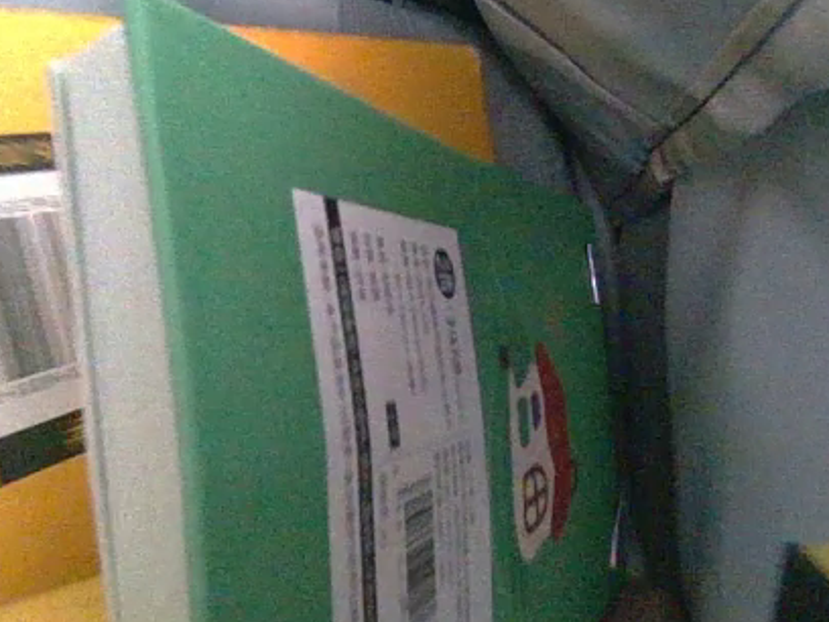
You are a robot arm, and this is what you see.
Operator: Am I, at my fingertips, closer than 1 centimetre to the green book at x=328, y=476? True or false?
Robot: False
